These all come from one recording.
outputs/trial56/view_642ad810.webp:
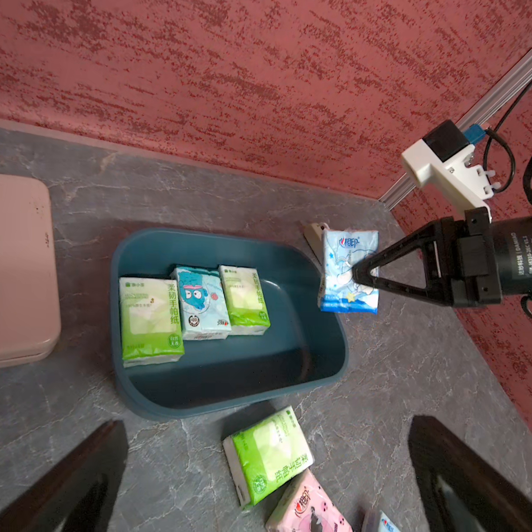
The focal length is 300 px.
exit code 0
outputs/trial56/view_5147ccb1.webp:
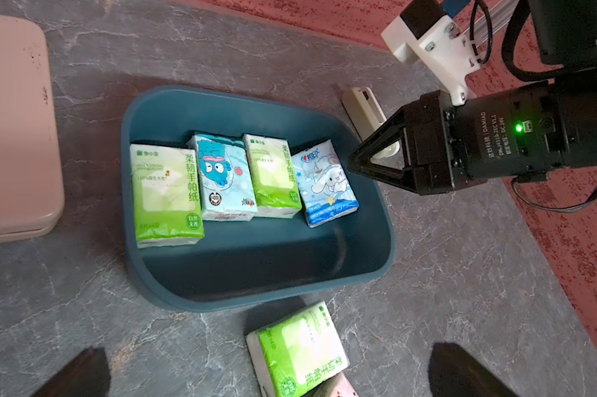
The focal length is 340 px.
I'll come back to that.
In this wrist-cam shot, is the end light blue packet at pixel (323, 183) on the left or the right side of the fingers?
right
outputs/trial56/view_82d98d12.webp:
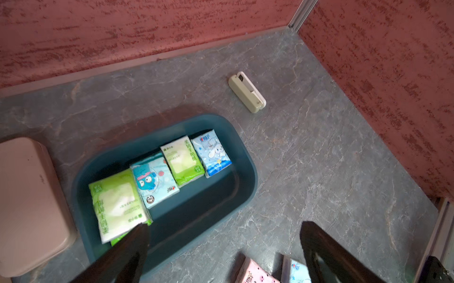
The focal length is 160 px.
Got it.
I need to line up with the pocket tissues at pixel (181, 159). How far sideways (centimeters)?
7.6 centimeters left
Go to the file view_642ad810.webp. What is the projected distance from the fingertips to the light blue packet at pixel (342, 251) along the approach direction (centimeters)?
19.3 centimeters
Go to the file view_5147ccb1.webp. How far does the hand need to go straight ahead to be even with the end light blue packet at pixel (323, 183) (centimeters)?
24.6 centimeters
